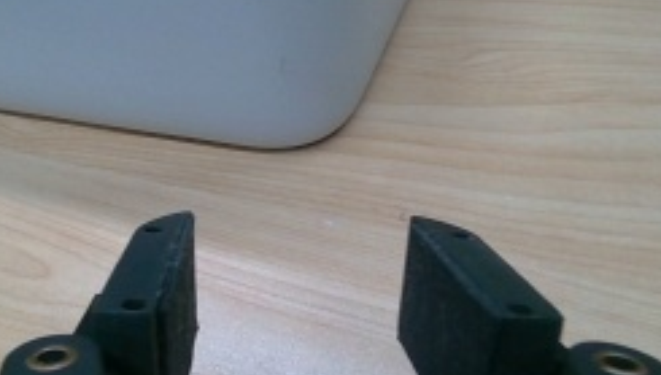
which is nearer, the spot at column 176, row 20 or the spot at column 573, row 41 The spot at column 176, row 20
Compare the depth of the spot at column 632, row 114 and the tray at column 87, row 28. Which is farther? The spot at column 632, row 114
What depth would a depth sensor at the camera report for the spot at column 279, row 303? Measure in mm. 157 millimetres
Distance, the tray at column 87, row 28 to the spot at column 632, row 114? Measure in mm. 184 millimetres
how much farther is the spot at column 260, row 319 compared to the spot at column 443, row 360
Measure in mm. 67 millimetres
